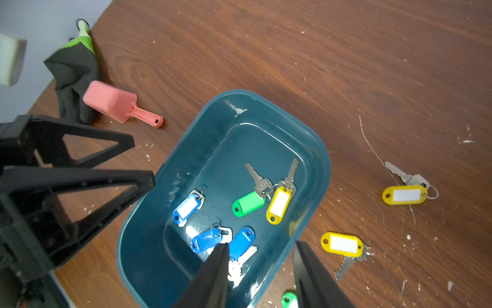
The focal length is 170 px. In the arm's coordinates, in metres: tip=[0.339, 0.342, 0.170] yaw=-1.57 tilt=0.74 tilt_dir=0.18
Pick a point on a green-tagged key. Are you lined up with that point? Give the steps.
Green-tagged key: at (249, 204)
Spot straight below the gripper: (276, 225)
Error right in the image ~ -0.037 m
Error up in the image ~ 0.025 m
Image right, in the arm's axes = (cos(yaw), sin(yaw)) = (cos(-1.57), sin(-1.57)) = (0.001, -1.000)
Image up, in the arm's axes = (-sin(yaw), cos(yaw)) = (1.000, 0.001)
Move = error right * image right + error up * image up = -0.037 * (0.001, -1.000) + 0.025 * (1.000, 0.001) = (0.025, 0.037) m
New position = tip + move = (0.339, 0.342) + (0.025, 0.037) = (0.364, 0.379) m
Length of the move = sqrt(0.025**2 + 0.037**2) = 0.045 m
Lined up (within 0.02 m)? 0.045 >= 0.02, so no
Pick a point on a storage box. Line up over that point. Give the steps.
Storage box: at (203, 127)
Spot straight below the gripper: (276, 225)
Error right in the image ~ -0.090 m
Error up in the image ~ 0.116 m
Image right, in the arm's axes = (cos(yaw), sin(yaw)) = (cos(-1.57), sin(-1.57)) = (0.001, -1.000)
Image up, in the arm's axes = (-sin(yaw), cos(yaw)) = (1.000, 0.001)
Move = error right * image right + error up * image up = -0.090 * (0.001, -1.000) + 0.116 * (1.000, 0.001) = (0.116, 0.090) m
New position = tip + move = (0.339, 0.342) + (0.116, 0.090) = (0.455, 0.432) m
Length of the move = sqrt(0.116**2 + 0.090**2) = 0.147 m
Lined up before the move (within 0.02 m)? 0.147 >= 0.02, so no
